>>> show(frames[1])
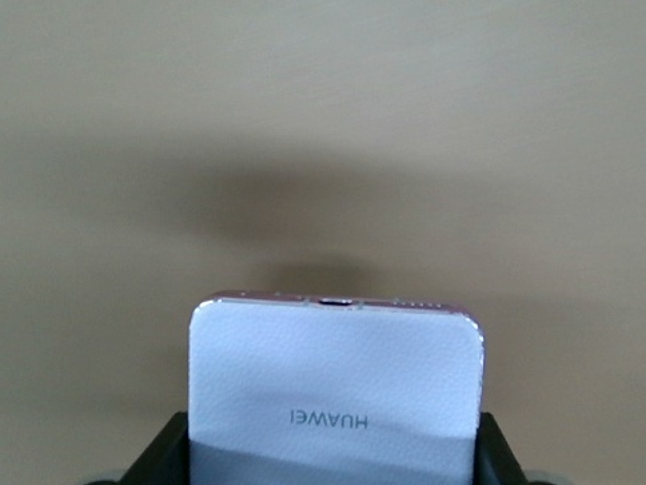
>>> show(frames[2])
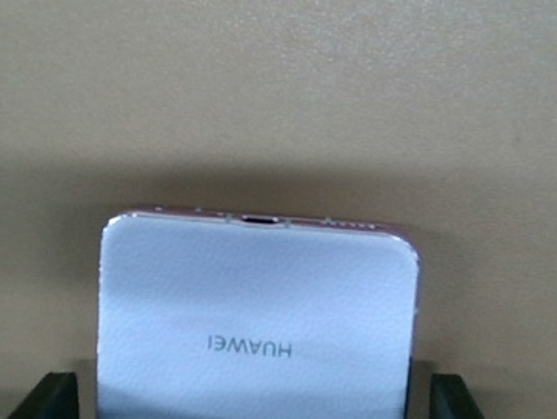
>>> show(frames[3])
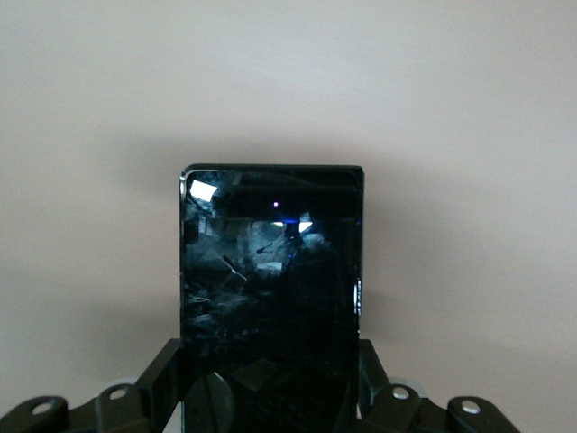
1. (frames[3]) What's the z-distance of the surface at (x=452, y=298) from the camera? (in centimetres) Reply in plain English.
From the look of it, the surface at (x=452, y=298) is 19.9 centimetres from the camera.
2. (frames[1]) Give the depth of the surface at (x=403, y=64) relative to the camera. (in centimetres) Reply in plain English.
The camera is separated from the surface at (x=403, y=64) by 19.5 centimetres.
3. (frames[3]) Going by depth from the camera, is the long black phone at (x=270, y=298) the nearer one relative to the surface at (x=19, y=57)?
yes
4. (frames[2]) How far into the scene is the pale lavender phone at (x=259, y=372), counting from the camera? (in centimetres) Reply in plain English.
The z-distance from the camera to the pale lavender phone at (x=259, y=372) is 14.2 centimetres.
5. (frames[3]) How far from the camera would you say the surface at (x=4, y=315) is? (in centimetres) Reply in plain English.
Relative to the camera, the surface at (x=4, y=315) sits at a depth of 21.7 centimetres.
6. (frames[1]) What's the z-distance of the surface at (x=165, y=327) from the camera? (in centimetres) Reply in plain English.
The z-distance from the camera to the surface at (x=165, y=327) is 22.5 centimetres.
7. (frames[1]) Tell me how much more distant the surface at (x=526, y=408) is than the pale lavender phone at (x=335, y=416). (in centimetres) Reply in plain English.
The depth gap between the pale lavender phone at (x=335, y=416) and the farther surface at (x=526, y=408) is 10.5 centimetres.
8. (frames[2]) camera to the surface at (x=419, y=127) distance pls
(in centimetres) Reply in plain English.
The distance between the lens and the surface at (x=419, y=127) is 14.4 centimetres.
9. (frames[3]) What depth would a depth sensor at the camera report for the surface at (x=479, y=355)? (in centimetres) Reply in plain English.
The surface at (x=479, y=355) has a depth from the camera of 20.8 centimetres.
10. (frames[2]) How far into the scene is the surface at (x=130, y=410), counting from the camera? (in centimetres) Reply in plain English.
The image puts the surface at (x=130, y=410) at a depth of 14.5 centimetres.
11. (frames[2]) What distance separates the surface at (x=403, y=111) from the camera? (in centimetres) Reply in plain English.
Looking through the camera, the surface at (x=403, y=111) is about 14.4 centimetres away.
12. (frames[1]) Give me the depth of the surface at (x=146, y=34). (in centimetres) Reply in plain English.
The distance from the camera to the surface at (x=146, y=34) is 19.5 centimetres.
